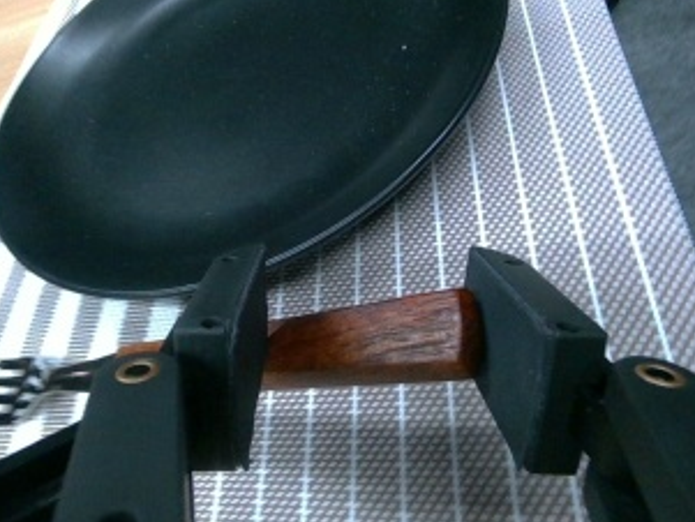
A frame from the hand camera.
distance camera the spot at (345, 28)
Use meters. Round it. That's 0.21 meters.
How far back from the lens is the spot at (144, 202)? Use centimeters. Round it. Somewhere near 19 centimeters.
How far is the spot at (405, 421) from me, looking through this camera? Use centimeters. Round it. 13 centimeters from the camera.
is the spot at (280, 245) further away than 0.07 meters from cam yes
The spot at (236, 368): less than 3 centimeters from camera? no
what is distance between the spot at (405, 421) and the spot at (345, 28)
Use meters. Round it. About 0.16 meters apart.
